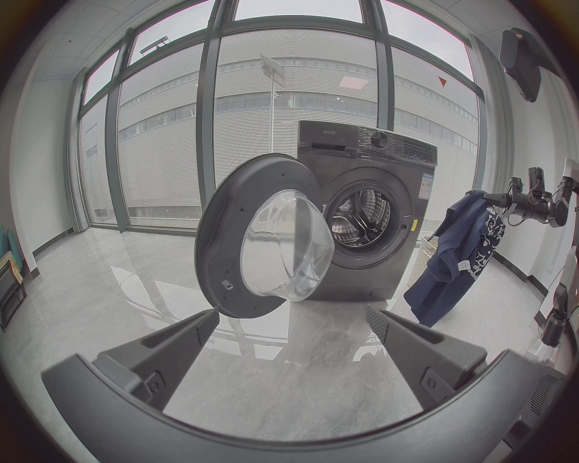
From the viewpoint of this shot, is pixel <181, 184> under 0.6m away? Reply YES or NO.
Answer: NO
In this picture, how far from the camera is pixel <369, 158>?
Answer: Its depth is about 0.495m.
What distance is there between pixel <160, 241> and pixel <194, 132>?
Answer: The distance is about 1.084m.
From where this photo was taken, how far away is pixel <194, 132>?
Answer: It's about 1.083m away.
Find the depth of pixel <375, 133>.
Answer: Roughly 0.454m.
